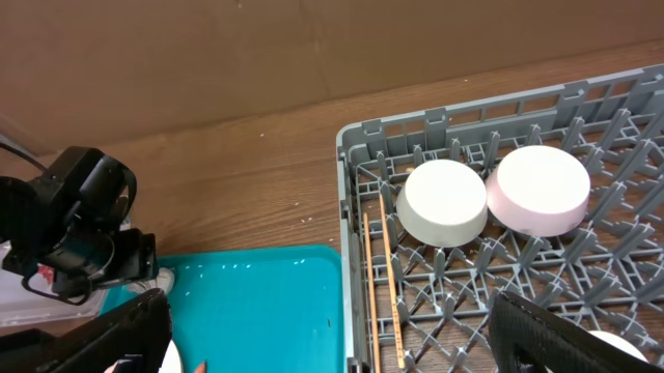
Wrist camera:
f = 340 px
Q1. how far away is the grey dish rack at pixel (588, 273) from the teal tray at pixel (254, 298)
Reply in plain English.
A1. Somewhere around 17.3 inches.

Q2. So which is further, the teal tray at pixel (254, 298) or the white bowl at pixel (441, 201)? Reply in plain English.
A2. The teal tray, it's more distant.

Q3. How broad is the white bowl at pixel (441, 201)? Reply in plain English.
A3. It measures about 4.2 inches.

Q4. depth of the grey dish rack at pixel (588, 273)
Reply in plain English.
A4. About 15.7 inches.

